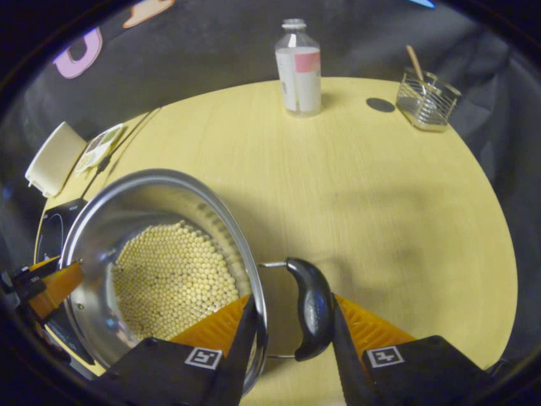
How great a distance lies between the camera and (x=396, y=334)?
6.9cm

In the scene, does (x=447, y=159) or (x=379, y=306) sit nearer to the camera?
(x=379, y=306)

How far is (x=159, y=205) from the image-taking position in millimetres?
208

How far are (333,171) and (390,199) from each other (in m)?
0.080

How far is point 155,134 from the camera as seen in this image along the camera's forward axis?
14.28 inches

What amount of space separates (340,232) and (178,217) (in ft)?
0.599

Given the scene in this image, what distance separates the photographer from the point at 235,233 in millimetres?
141

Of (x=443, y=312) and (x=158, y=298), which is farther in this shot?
(x=158, y=298)

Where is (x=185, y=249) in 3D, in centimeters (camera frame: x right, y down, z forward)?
(-9.8, 5.8, 21.4)

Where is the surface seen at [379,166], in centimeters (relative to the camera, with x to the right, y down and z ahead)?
(14.1, -5.7, 23.7)

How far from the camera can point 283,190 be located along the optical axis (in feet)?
0.783

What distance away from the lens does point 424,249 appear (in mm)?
173

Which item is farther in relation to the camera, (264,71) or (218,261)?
(264,71)

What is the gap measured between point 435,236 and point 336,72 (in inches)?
17.44

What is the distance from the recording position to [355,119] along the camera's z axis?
290 mm

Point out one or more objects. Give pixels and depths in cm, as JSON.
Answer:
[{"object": "pot", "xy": [137, 199], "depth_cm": 19.5}]

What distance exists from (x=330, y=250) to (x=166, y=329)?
0.213m

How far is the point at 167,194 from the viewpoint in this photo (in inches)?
7.45
